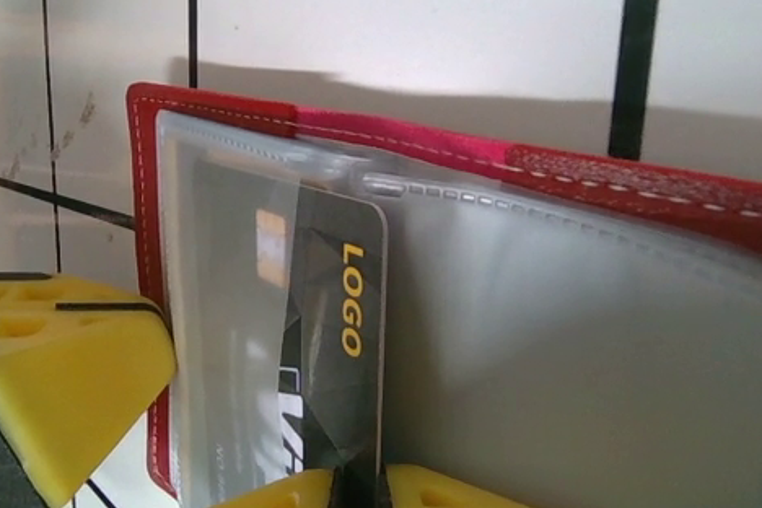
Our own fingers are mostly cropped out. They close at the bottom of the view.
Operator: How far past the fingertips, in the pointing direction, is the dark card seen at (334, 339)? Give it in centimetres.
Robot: 1cm
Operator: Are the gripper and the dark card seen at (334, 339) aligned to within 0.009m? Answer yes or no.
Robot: No
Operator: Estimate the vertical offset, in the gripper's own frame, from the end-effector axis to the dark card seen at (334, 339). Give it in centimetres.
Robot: Up 2cm
